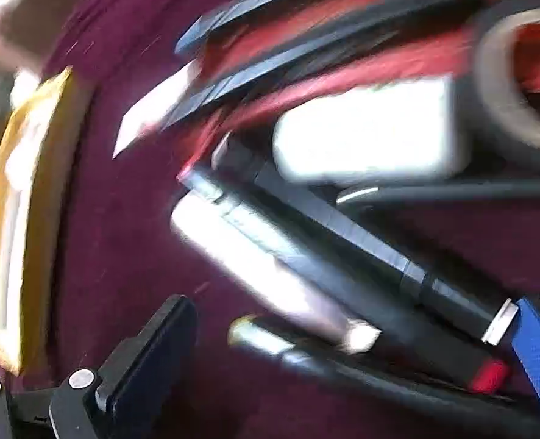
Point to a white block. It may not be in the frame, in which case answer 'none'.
<371, 135>
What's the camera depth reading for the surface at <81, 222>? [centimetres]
27.8 centimetres
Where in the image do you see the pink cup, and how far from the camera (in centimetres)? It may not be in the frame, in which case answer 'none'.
none
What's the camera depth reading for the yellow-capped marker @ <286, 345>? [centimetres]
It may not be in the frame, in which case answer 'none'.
12.2 centimetres
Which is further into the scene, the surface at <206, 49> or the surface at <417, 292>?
The surface at <206, 49>
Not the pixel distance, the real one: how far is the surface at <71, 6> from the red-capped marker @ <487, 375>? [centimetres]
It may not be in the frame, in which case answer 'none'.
169.9 centimetres
